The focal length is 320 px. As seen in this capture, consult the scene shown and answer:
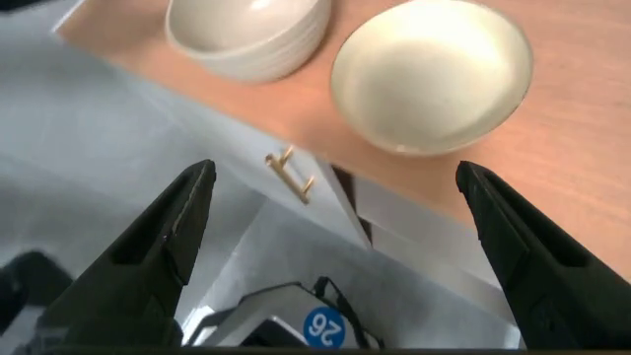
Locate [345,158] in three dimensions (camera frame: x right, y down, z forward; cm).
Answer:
(2.4, -1.5, 25.6)

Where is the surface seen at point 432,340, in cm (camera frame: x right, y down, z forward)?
(30.6, 42.6, 83.5)

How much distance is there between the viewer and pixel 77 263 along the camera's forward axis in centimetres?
70.4

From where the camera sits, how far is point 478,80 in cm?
24.6

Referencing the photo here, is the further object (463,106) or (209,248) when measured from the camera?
(209,248)

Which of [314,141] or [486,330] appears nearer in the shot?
[314,141]

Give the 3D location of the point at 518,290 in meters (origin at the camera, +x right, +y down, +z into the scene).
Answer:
(0.057, 0.032, 0.090)

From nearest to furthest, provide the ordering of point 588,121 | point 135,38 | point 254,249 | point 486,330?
point 588,121 < point 135,38 < point 486,330 < point 254,249

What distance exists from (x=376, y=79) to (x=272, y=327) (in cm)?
71.7

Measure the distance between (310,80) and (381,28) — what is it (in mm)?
76

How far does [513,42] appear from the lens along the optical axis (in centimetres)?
24.0

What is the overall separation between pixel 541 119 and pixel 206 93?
0.970ft

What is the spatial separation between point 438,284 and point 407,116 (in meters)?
0.76

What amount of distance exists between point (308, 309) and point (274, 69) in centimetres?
66.6

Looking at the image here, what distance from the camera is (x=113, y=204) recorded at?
694 millimetres

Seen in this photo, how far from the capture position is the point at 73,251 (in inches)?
26.92

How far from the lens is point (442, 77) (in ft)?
0.84

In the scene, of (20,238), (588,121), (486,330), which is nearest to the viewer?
(588,121)

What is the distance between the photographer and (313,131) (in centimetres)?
27.2

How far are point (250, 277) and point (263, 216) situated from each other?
20.5 cm

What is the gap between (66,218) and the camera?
0.64 meters

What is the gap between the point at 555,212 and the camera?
204mm

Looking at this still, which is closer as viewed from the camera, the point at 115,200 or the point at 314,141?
the point at 314,141
